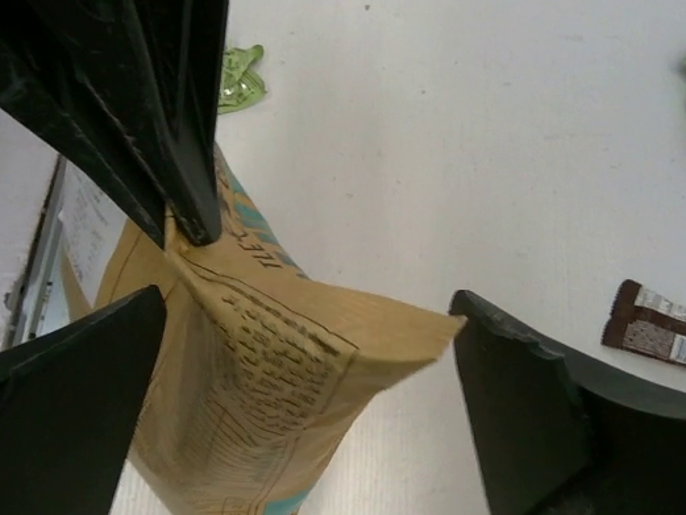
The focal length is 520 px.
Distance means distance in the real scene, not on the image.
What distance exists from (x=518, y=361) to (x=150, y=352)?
0.094m

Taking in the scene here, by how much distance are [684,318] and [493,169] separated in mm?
188

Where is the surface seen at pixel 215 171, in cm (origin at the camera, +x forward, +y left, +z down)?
(15.2, 3.8, -2.6)

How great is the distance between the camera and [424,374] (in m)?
0.395

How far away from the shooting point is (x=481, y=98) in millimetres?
472

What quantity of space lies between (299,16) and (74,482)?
470mm

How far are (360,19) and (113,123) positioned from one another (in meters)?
0.420

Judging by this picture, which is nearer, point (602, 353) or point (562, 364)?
point (562, 364)

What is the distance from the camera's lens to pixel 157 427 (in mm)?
192

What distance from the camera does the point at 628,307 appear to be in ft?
1.373

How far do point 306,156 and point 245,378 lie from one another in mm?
329

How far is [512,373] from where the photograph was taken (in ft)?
0.337

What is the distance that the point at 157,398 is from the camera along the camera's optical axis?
18.8 centimetres

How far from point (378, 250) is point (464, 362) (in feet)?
0.931

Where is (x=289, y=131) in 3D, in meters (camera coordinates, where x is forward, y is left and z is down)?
(0.444, 0.047, -0.110)

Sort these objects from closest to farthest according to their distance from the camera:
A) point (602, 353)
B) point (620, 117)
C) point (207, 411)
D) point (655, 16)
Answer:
1. point (207, 411)
2. point (602, 353)
3. point (620, 117)
4. point (655, 16)

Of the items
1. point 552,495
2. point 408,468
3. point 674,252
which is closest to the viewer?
point 552,495

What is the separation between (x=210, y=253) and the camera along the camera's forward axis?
150 millimetres

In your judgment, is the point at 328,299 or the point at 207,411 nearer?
the point at 328,299

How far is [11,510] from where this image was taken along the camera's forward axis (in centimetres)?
7.9

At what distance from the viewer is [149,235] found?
150 millimetres

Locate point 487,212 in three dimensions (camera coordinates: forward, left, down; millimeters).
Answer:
(439, -122, -38)

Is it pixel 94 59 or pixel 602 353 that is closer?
pixel 94 59
